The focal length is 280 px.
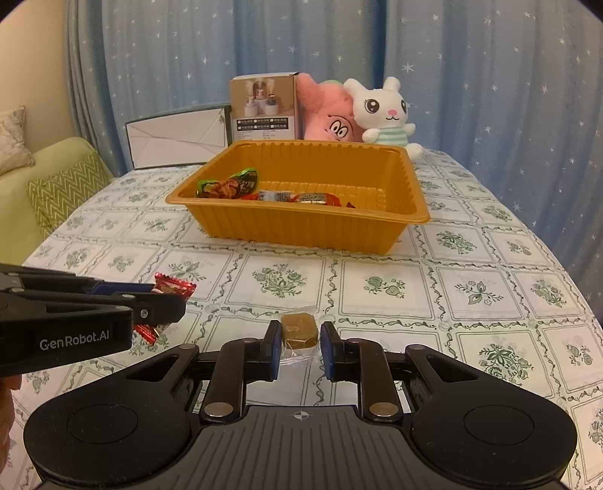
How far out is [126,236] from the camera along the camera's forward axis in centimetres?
34.3

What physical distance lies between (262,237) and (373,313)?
0.149 metres

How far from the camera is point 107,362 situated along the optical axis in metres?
0.185

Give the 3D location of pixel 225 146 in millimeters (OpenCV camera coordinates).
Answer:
(-156, -238, 536)

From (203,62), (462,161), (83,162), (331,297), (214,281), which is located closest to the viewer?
(331,297)

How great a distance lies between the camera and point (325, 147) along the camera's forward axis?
0.397 metres

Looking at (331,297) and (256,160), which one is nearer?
(331,297)

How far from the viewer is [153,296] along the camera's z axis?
135 millimetres

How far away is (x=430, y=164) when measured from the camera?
0.537 meters

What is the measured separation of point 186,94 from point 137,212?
0.706m

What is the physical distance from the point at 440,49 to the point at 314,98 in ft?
1.211

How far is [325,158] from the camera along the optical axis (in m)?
0.405

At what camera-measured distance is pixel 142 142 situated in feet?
1.781

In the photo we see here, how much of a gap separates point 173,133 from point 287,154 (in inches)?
12.02

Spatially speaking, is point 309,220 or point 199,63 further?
point 199,63

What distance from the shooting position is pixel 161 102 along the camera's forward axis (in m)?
0.905

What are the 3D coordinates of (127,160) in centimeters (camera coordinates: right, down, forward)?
(-85.7, -49.5, 113.4)

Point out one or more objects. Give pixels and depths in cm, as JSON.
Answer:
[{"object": "desk", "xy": [376, 287], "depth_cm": 25.2}]
